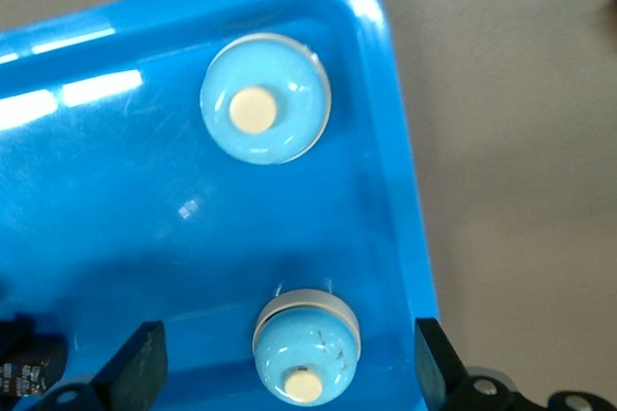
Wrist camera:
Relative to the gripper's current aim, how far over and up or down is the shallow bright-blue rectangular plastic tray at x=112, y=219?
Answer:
left 108 mm; up 23 mm
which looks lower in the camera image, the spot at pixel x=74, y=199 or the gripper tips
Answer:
the gripper tips
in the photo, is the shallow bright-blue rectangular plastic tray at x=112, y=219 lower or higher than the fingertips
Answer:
higher
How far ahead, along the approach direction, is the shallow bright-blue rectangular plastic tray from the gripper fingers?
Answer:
around 86 mm
